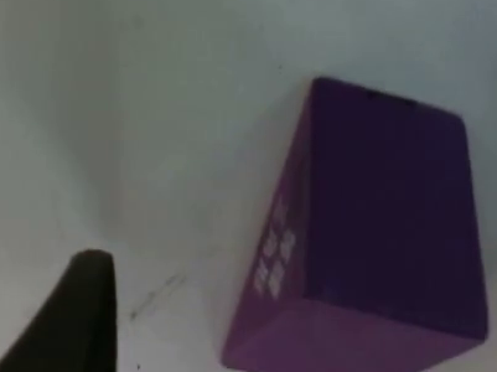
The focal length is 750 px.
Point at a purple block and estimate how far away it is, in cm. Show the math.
Pixel: (366, 288)
Endpoints: (269, 216), (485, 286)
Size in pixels = sqrt((485 - 269)^2 + (286 - 216)^2) = 227 px
Actual size ≈ 3.8 cm
Distance = focal length * actual size / size in pixels = 750 * 3.8 / 227 = 12.6 cm
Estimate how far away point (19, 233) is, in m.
0.146
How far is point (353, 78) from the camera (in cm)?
14.3
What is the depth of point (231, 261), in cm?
14.8
